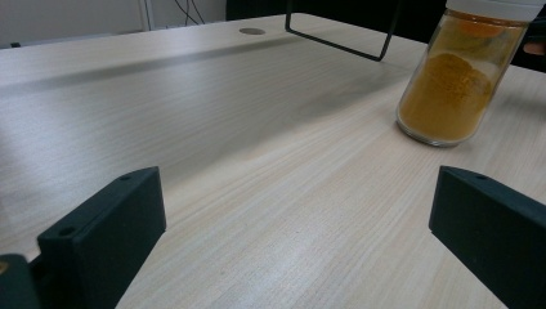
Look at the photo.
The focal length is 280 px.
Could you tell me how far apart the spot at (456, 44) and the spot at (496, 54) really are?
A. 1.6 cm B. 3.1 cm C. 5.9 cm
B. 3.1 cm
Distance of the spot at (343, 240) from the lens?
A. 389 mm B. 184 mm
B. 184 mm
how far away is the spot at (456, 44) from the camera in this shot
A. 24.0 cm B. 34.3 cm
A. 24.0 cm
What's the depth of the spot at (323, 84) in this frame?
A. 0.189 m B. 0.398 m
B. 0.398 m
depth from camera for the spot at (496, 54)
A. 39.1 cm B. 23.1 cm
B. 23.1 cm
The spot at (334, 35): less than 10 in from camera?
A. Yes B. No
B. No
